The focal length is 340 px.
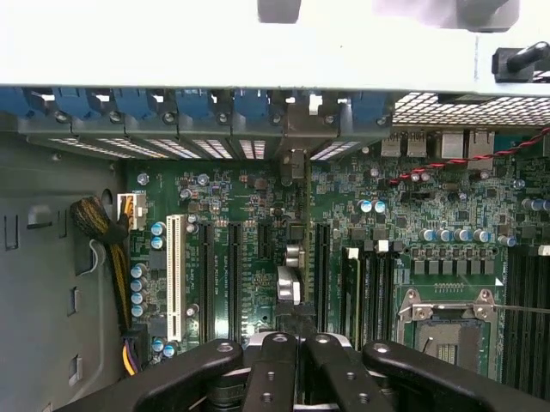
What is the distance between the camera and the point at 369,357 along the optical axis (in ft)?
0.328

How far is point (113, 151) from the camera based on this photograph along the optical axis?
184mm

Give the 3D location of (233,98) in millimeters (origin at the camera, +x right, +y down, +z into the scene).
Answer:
(-15, -42, 126)

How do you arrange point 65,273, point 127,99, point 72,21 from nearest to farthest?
point 72,21
point 127,99
point 65,273

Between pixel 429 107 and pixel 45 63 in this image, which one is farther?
pixel 429 107

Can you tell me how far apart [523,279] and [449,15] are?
0.206 metres

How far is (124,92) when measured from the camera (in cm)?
11.4

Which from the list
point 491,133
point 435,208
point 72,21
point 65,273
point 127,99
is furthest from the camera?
point 435,208

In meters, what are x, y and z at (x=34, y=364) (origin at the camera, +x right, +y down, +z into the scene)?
(-0.108, 0.070, 0.151)

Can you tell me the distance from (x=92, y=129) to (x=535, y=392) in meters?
0.339

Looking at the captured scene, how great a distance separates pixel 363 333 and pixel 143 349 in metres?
0.156

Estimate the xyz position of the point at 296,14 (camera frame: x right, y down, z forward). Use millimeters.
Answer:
(17, -145, 249)

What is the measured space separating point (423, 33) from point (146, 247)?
0.212m

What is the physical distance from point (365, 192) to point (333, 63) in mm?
165

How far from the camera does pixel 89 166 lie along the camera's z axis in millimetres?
198

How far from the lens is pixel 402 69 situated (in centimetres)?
8.9

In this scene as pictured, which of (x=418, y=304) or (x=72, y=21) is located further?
(x=418, y=304)

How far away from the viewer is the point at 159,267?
9.31 inches

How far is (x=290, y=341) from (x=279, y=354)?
0.013 m

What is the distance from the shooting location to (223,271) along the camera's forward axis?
24.2 cm

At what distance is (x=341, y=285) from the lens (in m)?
0.246

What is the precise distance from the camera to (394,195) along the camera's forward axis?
24.4 cm

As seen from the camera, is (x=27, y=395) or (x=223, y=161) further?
(x=223, y=161)
